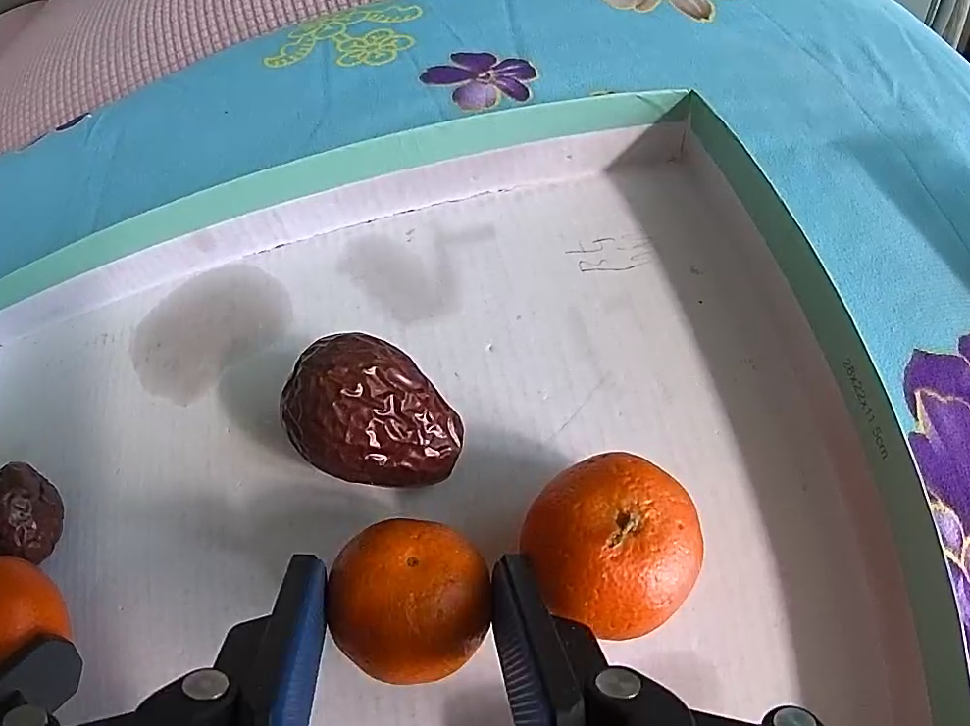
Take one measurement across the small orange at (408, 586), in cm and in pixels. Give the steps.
Actual span: about 3.4 cm
Edges: (408, 519), (408, 683)
Span in pixels = 683 - 519 = 164 px
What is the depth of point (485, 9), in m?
0.247
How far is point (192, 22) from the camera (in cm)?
32.2
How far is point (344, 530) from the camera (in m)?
0.153
